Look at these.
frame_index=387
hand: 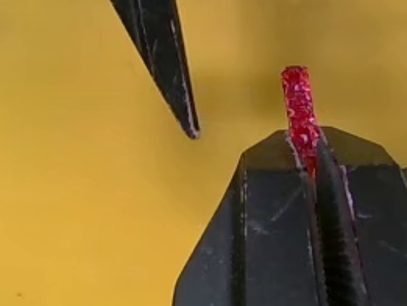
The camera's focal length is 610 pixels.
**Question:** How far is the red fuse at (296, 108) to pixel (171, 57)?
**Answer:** ~56 mm

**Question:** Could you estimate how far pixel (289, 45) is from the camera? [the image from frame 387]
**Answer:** ~203 mm

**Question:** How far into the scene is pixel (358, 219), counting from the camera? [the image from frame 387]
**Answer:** ~70 mm

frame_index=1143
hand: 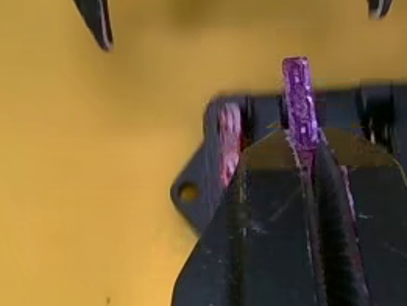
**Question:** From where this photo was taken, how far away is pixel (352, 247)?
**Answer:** ~67 mm

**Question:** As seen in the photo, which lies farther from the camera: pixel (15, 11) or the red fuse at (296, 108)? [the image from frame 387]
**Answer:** pixel (15, 11)

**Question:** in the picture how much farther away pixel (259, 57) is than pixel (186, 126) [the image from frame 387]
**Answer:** ~42 mm

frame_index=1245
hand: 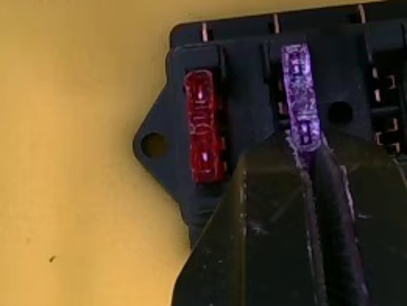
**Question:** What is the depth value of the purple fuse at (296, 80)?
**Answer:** ~110 mm

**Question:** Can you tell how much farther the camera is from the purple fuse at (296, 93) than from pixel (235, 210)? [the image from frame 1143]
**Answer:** ~40 mm

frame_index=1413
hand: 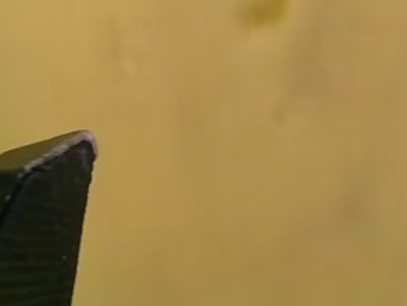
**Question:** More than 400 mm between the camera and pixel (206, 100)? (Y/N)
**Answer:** N

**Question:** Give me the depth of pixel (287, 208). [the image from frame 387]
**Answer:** ~71 mm

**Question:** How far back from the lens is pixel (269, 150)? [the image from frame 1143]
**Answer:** ~84 mm

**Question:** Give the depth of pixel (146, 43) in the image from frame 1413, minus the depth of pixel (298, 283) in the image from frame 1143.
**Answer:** 128 mm

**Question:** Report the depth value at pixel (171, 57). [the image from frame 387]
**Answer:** ~159 mm

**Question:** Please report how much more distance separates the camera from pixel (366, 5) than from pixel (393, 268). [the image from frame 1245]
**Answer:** ~67 mm

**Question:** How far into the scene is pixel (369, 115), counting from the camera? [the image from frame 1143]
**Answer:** ~145 mm

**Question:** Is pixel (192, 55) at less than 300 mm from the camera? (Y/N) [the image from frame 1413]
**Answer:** Y

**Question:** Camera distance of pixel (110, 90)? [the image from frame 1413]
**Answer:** ~187 mm

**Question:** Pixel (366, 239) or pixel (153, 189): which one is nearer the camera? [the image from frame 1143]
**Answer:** pixel (366, 239)

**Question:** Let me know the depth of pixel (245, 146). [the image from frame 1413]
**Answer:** ~185 mm

